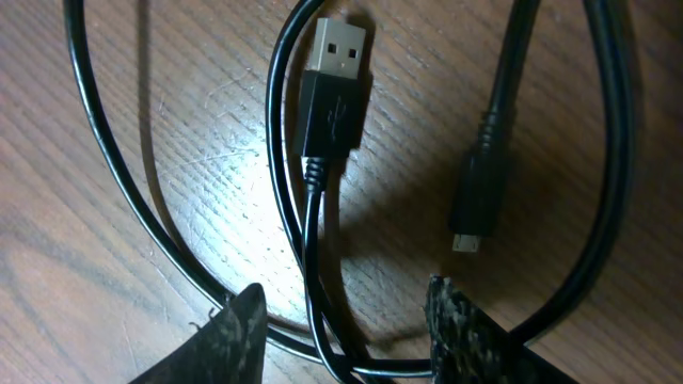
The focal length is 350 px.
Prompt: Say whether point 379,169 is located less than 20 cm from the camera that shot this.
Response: Yes

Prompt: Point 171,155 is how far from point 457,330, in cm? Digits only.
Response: 10.0

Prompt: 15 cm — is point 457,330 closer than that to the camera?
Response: Yes

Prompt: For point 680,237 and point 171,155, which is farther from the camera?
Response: point 171,155

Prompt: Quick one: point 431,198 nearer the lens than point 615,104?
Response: No

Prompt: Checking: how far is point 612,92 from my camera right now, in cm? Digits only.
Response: 7.4

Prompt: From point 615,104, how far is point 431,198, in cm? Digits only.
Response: 4.6

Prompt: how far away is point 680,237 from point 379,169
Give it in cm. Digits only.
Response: 7.4

